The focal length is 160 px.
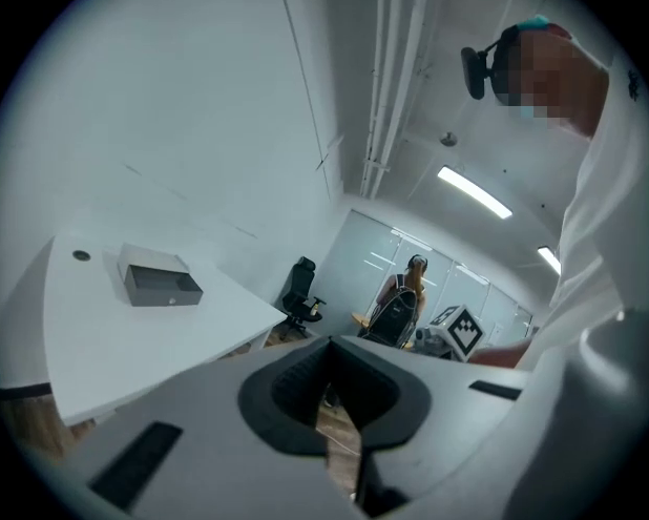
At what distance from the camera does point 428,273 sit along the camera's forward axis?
2576 mm

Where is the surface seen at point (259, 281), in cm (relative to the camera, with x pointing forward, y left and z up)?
(154.6, 65.9, -21.4)

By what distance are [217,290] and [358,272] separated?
2.318 meters

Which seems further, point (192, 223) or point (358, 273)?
point (358, 273)

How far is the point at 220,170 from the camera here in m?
0.648

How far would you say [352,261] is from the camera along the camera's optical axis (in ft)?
8.967

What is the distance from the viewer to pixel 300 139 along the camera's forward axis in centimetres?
106.9

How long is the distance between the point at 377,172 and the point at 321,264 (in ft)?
5.650

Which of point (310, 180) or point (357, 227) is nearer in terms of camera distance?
point (310, 180)

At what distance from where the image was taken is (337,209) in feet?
9.412

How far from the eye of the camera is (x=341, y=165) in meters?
2.114

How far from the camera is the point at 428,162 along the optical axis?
2.090 m

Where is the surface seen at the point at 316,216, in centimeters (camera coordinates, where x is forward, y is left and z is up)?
(220.1, 11.3, 61.3)

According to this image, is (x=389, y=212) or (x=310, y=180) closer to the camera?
(x=310, y=180)

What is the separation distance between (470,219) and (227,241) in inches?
157.19

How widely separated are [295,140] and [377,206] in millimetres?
2178

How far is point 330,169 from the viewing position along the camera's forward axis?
1851mm
